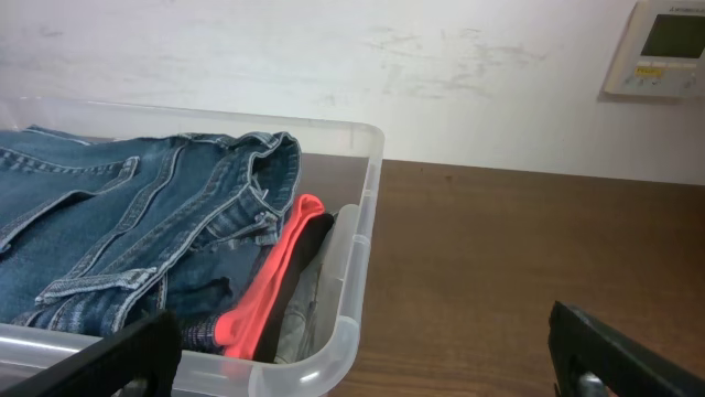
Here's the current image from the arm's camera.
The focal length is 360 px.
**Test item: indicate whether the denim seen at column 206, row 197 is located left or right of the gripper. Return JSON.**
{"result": "left"}

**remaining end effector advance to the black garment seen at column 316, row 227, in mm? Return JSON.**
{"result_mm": 195}

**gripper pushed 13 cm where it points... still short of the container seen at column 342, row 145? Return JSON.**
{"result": true}

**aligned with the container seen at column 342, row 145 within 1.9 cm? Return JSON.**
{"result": false}

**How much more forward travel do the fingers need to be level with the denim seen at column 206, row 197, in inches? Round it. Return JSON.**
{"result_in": 6}

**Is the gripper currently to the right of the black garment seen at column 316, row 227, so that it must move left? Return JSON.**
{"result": true}

